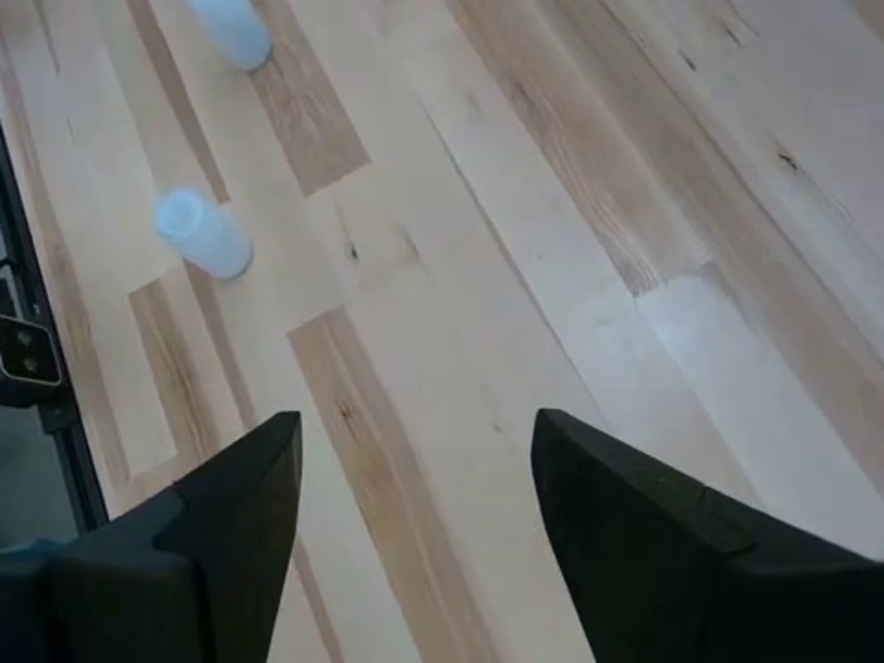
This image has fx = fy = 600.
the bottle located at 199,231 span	0.064 meters
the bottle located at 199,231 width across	0.032 meters
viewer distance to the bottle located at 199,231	0.317 meters
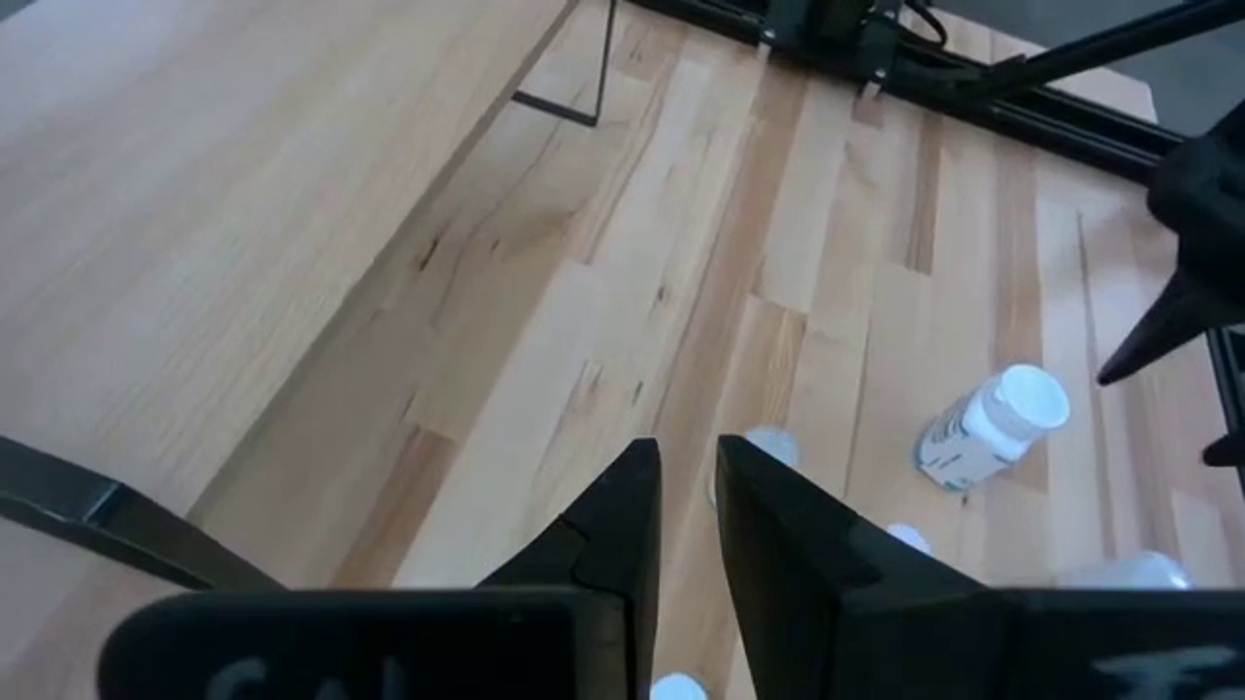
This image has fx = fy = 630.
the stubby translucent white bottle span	0.090 meters
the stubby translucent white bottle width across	0.044 meters
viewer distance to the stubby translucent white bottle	0.346 meters
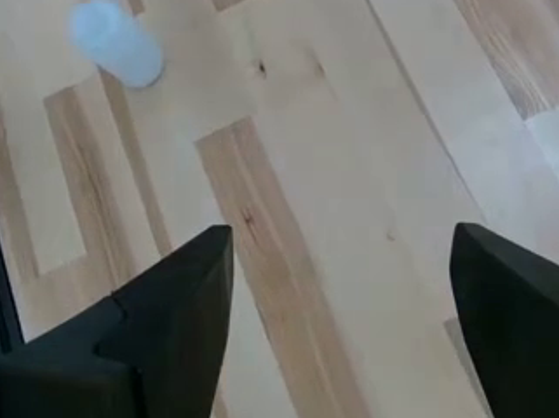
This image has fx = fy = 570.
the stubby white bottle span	0.064 meters
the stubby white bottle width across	0.033 meters
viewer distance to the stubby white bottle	0.310 meters
